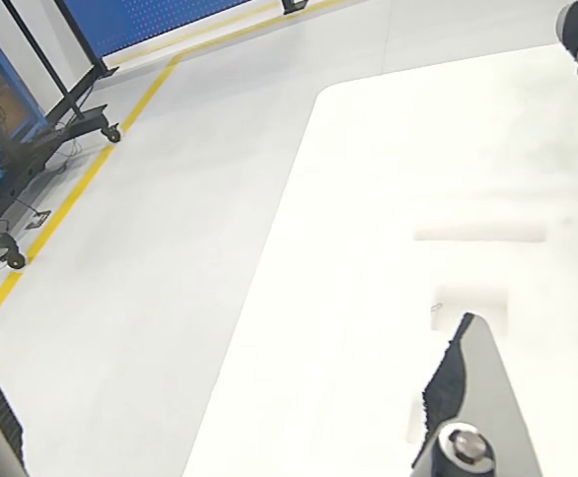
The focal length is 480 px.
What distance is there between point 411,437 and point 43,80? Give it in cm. About 351.0 centimeters.
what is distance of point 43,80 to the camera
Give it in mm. Looks like 3097 millimeters.
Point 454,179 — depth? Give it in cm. I'd estimate 52.2 centimeters.
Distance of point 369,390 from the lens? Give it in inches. Estimated at 12.7 inches.
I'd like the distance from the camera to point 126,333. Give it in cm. About 138.2 centimeters from the camera.
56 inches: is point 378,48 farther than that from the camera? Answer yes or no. yes
